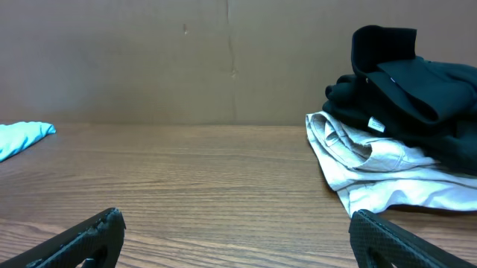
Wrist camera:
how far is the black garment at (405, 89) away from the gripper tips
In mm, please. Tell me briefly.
The gap from the gripper tips to the black garment at (405, 89) is around 323 millimeters.
